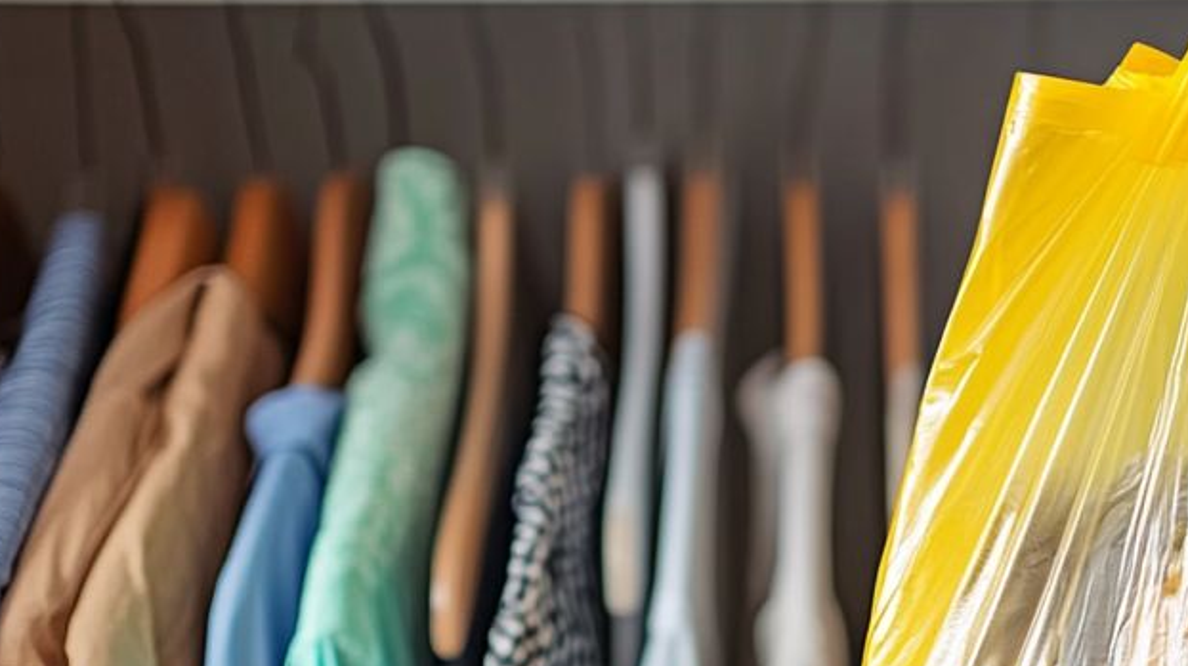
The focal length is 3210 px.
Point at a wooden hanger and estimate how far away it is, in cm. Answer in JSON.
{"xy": [480, 380], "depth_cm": 143.0}
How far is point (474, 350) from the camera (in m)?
1.468
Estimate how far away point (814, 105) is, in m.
1.712
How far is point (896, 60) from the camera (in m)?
1.714
